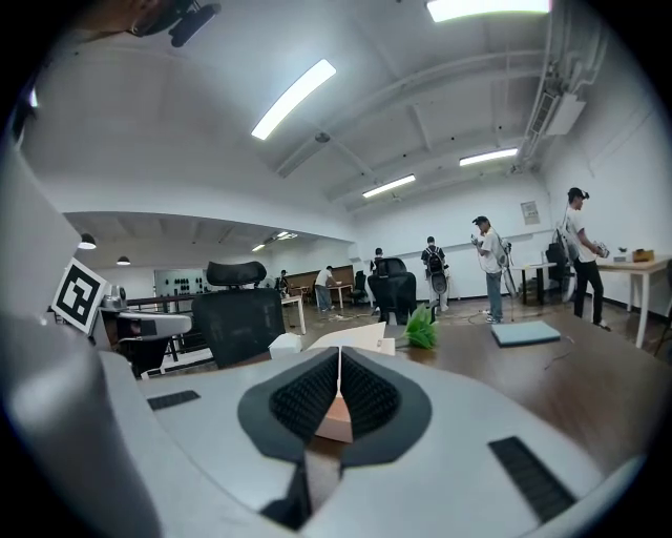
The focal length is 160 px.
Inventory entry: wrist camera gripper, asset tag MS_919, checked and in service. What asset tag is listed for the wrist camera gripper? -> MS_919
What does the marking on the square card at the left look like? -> It is a blocky black and white pattern, like a printed square marker code.
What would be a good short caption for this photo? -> Gripper over a table in a busy workspace
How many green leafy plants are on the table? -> There is one green leafy plant on the table.
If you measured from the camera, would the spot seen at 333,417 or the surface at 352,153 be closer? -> The spot seen at 333,417.
